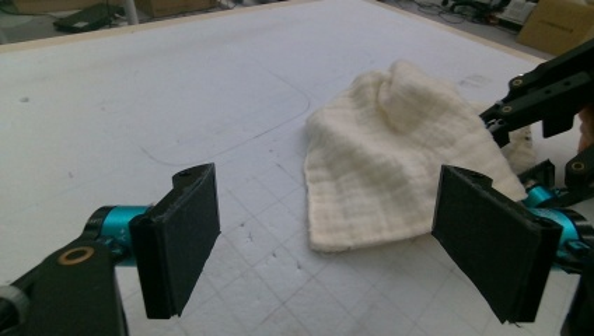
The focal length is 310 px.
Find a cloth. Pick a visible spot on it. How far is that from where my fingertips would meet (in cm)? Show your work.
Where the fingertips would meet: at (323, 188), depth ≈ 11.4 cm
Cloth: at (392, 161), depth ≈ 18.1 cm
Ahead = object depth − fingertip depth = 18.1 − 11.4 = 6.7 cm
Right of the fingertips ≈ 4.7 cm
Down from the fingertips ≈ -1.1 cm
Total distance = √(ahead² + right² + down²) = √(6.7² + 4.7² + (-1.1)²) = 8.3 cm
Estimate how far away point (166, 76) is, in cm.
27.7
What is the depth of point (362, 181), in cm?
19.0
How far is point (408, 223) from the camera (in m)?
0.169
